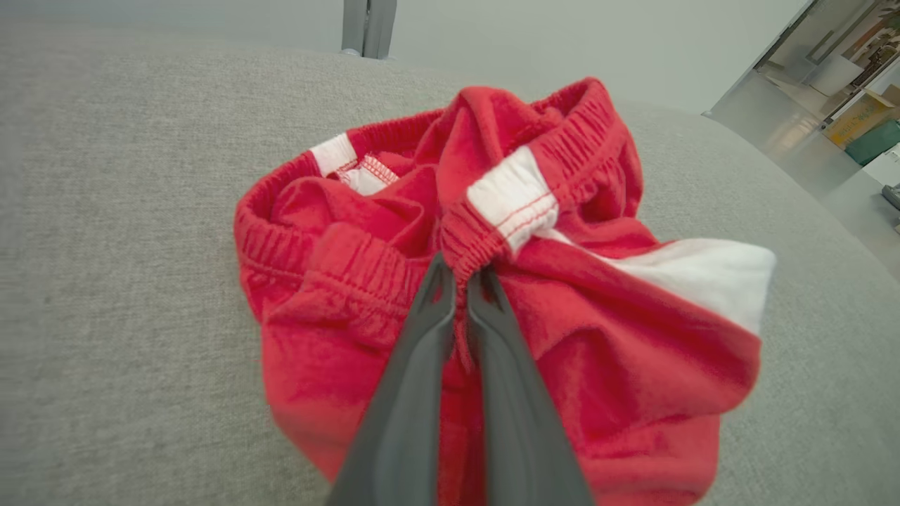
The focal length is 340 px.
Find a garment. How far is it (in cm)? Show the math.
Position in the image: (495, 180)
Edges: (246, 295), (765, 290)
Span in pixels = √((765 - 246)² + (295 - 290)²) = 519 px
True span ≈ 16.0 cm
Depth = focal length · true span / span in pixels = 340 · 16.0 / 519 = 10.5 cm
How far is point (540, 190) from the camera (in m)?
0.097
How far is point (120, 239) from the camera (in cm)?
12.3
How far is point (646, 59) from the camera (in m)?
0.737
